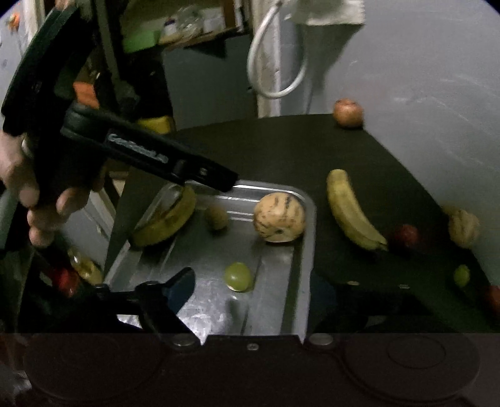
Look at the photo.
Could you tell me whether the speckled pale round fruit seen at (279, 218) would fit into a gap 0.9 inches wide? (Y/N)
N

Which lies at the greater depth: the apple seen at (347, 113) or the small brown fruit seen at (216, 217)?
the apple

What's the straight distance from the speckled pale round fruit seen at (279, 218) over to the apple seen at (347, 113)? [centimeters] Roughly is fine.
around 32 centimeters

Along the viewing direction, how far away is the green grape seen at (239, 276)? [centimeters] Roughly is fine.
around 21 centimeters

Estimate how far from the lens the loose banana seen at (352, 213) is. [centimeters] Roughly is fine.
around 24 centimeters

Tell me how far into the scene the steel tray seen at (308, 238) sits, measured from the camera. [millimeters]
around 238 millimeters

